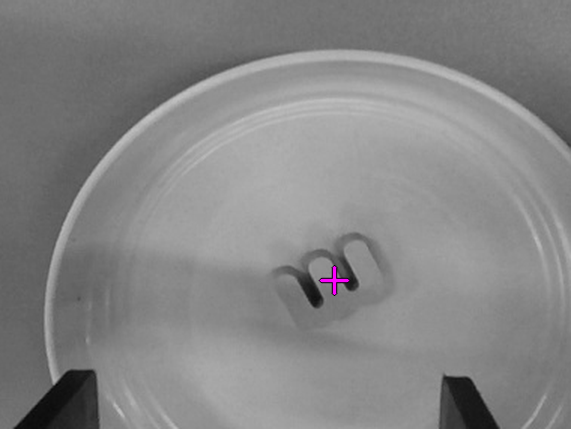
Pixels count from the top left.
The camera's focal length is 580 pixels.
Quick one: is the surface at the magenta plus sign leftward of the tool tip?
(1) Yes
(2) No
(2)
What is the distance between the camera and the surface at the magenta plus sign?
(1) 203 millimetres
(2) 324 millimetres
(1)
